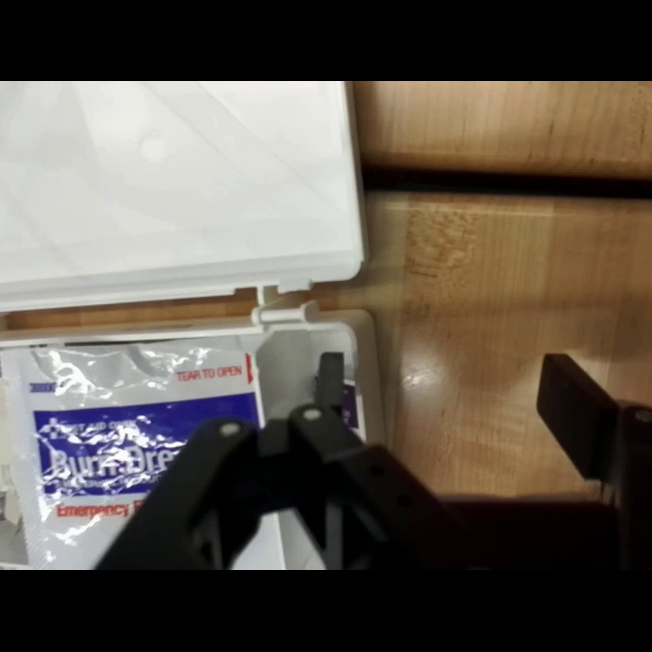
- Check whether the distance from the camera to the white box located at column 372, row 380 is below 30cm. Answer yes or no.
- yes
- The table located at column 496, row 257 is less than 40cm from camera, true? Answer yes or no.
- yes
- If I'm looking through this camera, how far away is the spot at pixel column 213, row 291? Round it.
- 22cm
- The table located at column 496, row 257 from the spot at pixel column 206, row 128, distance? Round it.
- 13cm
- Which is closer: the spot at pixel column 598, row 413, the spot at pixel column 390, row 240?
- the spot at pixel column 598, row 413
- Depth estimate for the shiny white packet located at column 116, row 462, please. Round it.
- 21cm
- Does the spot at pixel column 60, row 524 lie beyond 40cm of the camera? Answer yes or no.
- no
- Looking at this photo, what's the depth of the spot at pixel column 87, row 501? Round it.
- 21cm
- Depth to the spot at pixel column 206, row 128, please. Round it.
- 21cm
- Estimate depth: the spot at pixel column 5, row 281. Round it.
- 26cm
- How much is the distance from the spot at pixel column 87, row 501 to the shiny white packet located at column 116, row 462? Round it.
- 2cm
